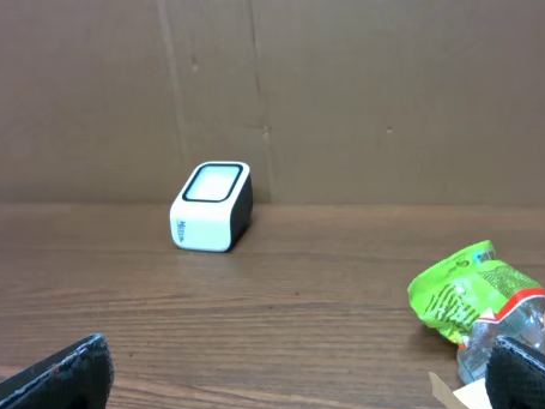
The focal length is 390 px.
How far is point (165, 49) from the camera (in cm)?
59.5
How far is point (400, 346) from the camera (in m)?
0.345
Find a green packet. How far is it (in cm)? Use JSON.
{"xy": [470, 286], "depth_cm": 34.3}
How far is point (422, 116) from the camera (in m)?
0.558
